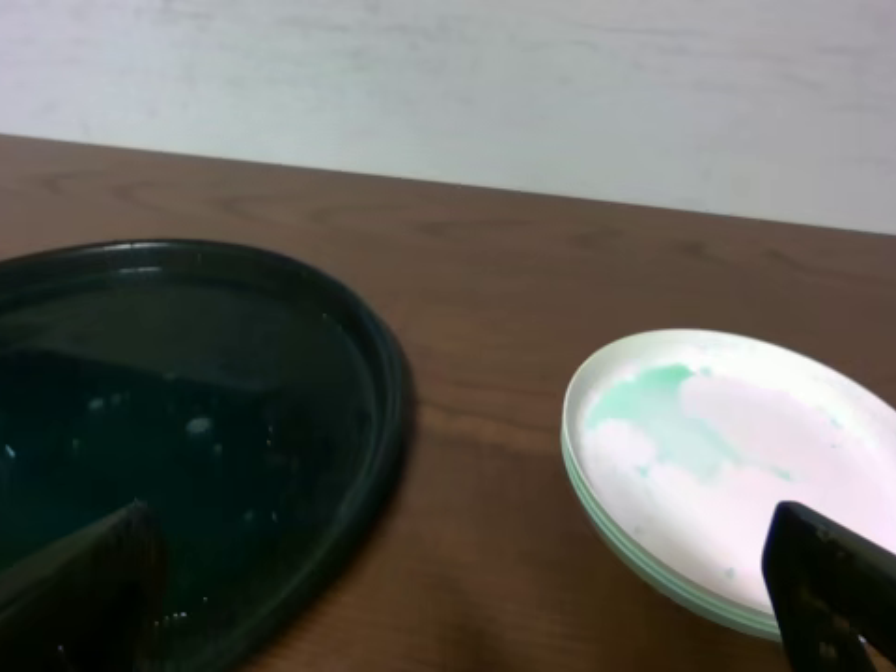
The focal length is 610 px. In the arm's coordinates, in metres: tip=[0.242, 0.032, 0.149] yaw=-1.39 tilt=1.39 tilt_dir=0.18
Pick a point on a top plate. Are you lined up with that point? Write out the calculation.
Top plate: at (760, 465)
Going straight down, the gripper lands: below the picture
Error right in the picture ~ 0.158 m
Error up in the picture ~ 0.163 m
Picture right, in the arm's axes = (cos(yaw), sin(yaw)) = (cos(-1.39), sin(-1.39)) = (0.180, -0.984)
Picture up, in the arm's axes = (-sin(yaw), cos(yaw)) = (0.984, 0.180)
Move = error right * picture right + error up * picture up = 0.158 * (0.180, -0.984) + 0.163 * (0.984, 0.180) = (0.189, -0.126) m
Goal = tip + move = (0.242, 0.032) + (0.189, -0.126) = (0.431, -0.094) m
Length of the move = sqrt(0.189**2 + (-0.126)**2) = 0.227 m
Lined up (within 0.02 m)? 0.227 >= 0.02, so no
